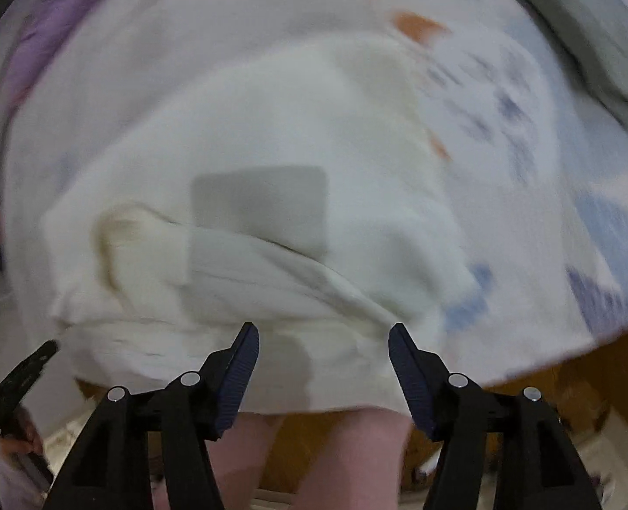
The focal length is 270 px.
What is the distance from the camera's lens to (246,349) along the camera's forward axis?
0.105 m

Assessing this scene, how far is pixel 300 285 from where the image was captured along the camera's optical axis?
179mm

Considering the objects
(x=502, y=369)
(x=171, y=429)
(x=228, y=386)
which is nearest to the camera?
(x=171, y=429)

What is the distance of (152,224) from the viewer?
0.668ft

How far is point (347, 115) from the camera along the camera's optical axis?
0.167m

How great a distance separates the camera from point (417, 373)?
84mm

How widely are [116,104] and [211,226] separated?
0.214 metres

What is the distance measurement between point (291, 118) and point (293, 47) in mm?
68

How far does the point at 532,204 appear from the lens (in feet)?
0.475

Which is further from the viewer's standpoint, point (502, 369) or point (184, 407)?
point (502, 369)

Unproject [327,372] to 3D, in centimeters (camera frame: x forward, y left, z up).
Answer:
(18.8, -1.0, -8.8)

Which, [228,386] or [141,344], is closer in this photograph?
[228,386]

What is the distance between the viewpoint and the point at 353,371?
0.606 ft

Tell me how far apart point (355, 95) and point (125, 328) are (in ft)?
0.993

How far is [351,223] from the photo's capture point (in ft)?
0.577

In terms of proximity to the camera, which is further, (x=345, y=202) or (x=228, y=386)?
(x=345, y=202)

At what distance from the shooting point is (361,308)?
6.83 inches

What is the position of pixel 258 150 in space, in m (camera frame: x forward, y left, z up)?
(0.183, 0.040, 0.076)

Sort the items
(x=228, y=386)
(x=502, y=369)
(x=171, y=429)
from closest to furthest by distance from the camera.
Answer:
(x=171, y=429)
(x=228, y=386)
(x=502, y=369)

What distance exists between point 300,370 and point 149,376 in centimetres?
17.5

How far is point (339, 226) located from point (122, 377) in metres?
0.314

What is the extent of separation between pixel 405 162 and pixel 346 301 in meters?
0.101

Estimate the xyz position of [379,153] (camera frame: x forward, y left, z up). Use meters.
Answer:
(0.167, -0.043, 0.068)
